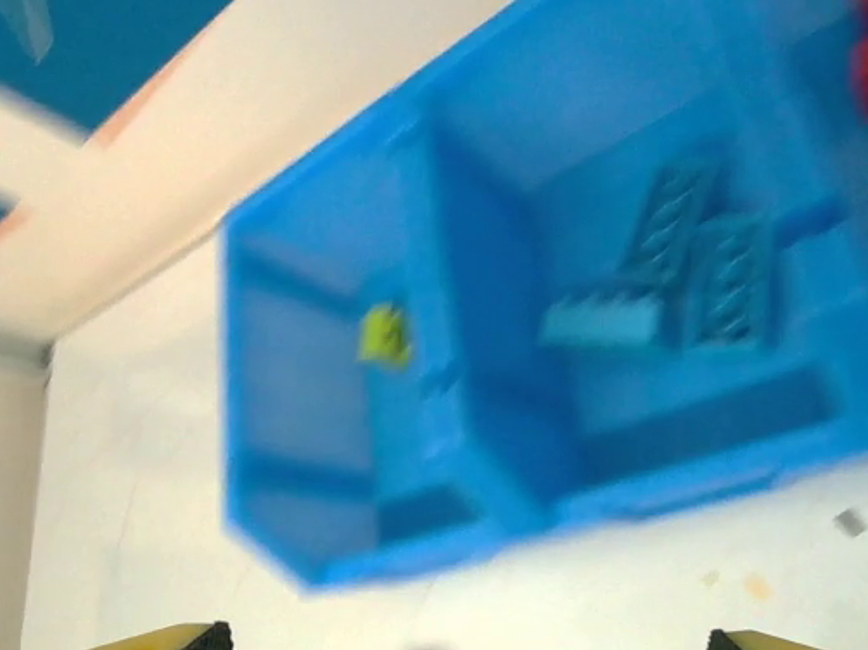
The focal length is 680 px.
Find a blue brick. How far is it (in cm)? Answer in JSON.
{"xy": [733, 251], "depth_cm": 32.4}
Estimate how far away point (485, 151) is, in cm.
38.5
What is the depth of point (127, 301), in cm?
72.9
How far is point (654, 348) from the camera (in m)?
0.341
